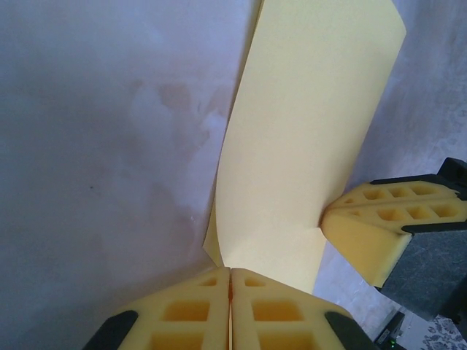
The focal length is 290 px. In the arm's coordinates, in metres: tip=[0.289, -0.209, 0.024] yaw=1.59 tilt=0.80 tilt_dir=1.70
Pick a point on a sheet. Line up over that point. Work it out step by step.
Sheet: at (306, 146)
Spot straight below the gripper: (208, 266)
Error right in the picture ≈ 0.055 m
Error up in the picture ≈ 0.034 m
Picture right, in the arm's axes = (cos(yaw), sin(yaw)) = (cos(1.59), sin(1.59)) = (-0.019, 1.000)
Picture up, in the arm's axes = (-sin(yaw), cos(yaw)) = (-1.000, -0.019)
Move = error right × picture right + error up × picture up = 0.055 × (-0.019, 1.000) + 0.034 × (-1.000, -0.019) = (-0.035, 0.054) m
Goal = tip + move = (0.289, -0.209) + (-0.035, 0.054) = (0.254, -0.155) m
Length of the move = √((-0.035)² + 0.054²) = 0.064 m
Lined up already (within 0.02 m)? 0.064 ≥ 0.02, so no
